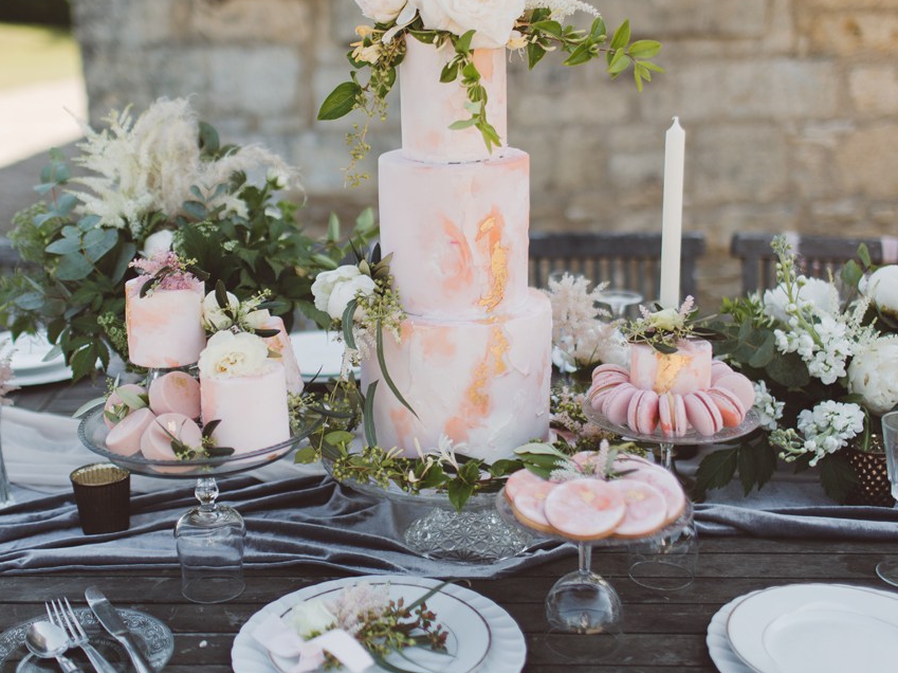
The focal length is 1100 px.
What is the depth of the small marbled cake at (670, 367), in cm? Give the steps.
Endpoints: (628, 367), (711, 367)
Physical size: about 10.3 cm
Size in the image = 711 - 628 = 83 px
Distance = focal length * physical size / size in the image = 1100 * 10.3 / 83 = 136.5 cm
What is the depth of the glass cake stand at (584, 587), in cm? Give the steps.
Endpoints: (499, 514), (693, 514)
Physical size: about 22.7 cm
Size in the image = 693 - 499 = 194 px
Distance = focal length * physical size / size in the image = 1100 * 22.7 / 194 = 128.7 cm
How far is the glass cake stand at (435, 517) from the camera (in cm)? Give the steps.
Endpoints: (337, 481), (535, 541)
Physical size: about 28.4 cm
Size in the image = sqrt((535 - 337)^2 + (541 - 481)^2) = 207 px
Distance = focal length * physical size / size in the image = 1100 * 28.4 / 207 = 150.9 cm
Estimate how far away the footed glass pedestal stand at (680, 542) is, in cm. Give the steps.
Endpoints: (581, 401), (687, 586)
Physical size: about 27.2 cm
Size in the image = sqrt((687 - 581)^2 + (586 - 401)^2) = 213 px
Distance = focal length * physical size / size in the image = 1100 * 27.2 / 213 = 140.5 cm
